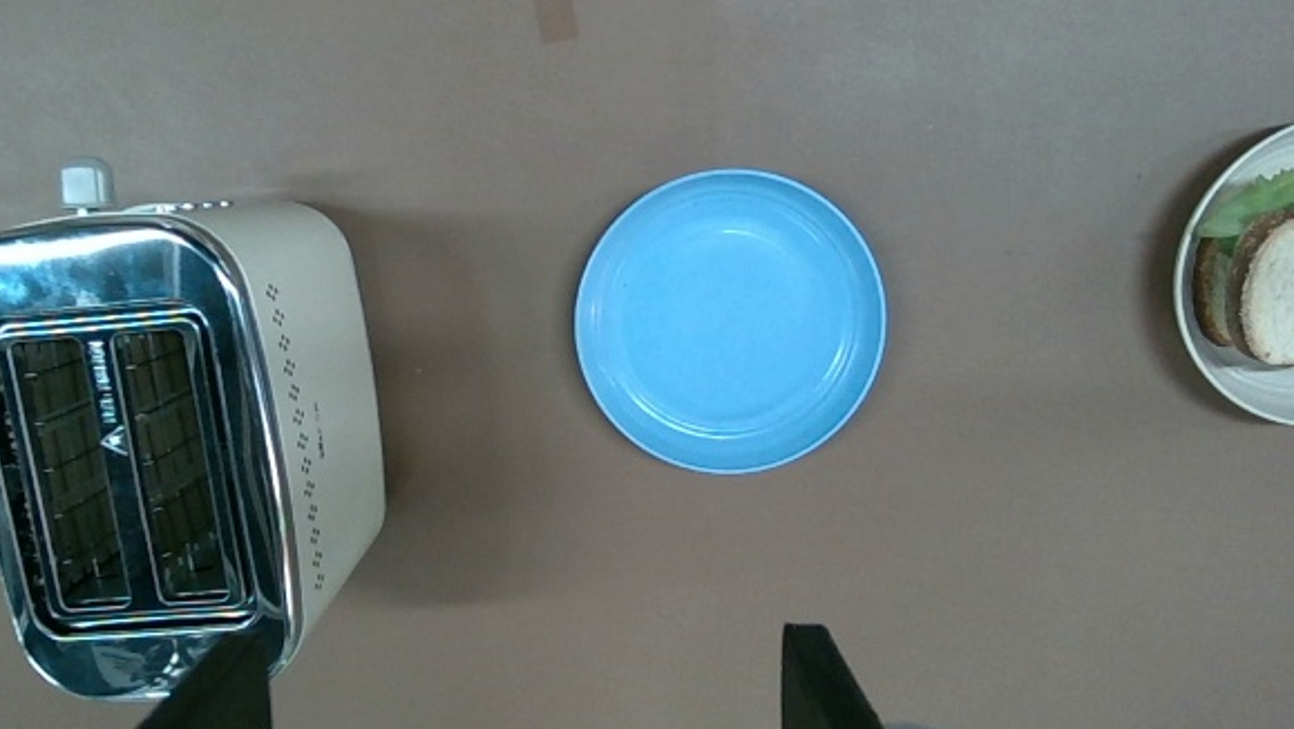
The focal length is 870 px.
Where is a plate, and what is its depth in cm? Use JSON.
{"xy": [729, 316], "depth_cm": 57.0}
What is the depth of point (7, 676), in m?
0.646
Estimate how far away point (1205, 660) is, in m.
0.606
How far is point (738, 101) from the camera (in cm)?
55.5
